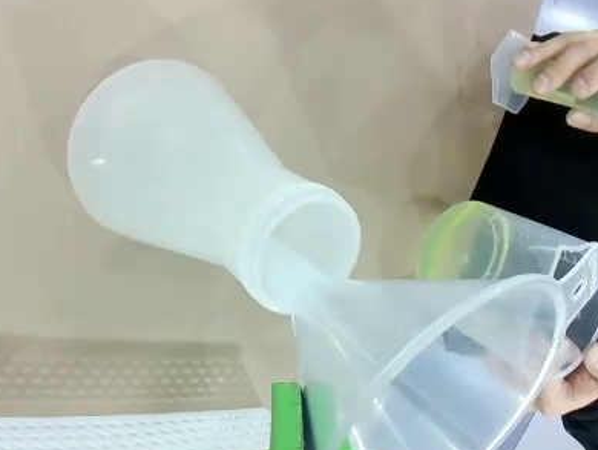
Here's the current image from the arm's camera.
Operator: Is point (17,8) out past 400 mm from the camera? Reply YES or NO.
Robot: NO
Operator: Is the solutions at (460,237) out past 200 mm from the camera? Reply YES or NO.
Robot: YES
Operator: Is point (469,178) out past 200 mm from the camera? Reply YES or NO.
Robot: YES
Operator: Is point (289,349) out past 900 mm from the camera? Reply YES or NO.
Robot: NO
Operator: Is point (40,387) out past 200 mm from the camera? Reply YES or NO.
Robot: YES
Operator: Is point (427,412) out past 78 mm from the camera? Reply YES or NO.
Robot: YES
